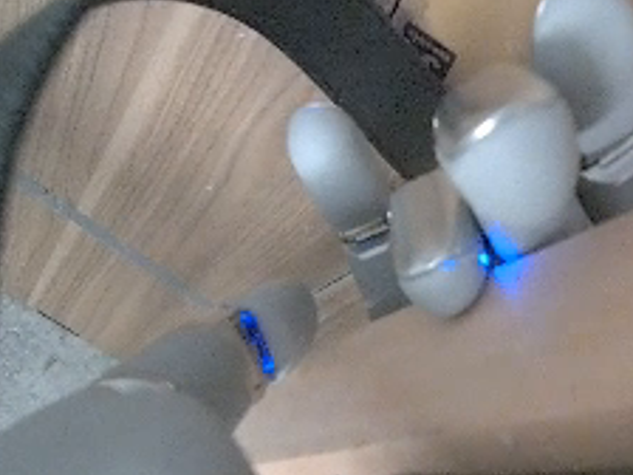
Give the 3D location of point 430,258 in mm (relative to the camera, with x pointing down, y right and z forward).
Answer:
(3, 20, 109)

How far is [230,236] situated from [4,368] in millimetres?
355

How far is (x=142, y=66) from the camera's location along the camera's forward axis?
412 mm

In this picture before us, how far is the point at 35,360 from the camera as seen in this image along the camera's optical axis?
0.738m

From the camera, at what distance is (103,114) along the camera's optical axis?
460mm

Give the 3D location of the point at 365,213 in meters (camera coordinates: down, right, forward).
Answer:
(-0.005, 0.012, 0.147)

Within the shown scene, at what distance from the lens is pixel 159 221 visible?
20.69 inches

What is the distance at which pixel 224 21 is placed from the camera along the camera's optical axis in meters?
0.360

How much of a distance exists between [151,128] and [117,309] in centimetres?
27.0

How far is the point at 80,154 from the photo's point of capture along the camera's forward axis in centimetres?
50.4

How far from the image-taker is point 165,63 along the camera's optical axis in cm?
40.2

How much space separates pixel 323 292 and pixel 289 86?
0.575 ft

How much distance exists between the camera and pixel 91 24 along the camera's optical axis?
0.405 m

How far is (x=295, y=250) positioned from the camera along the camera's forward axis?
18.82 inches

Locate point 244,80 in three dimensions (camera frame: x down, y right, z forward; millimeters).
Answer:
(-80, -36, 381)
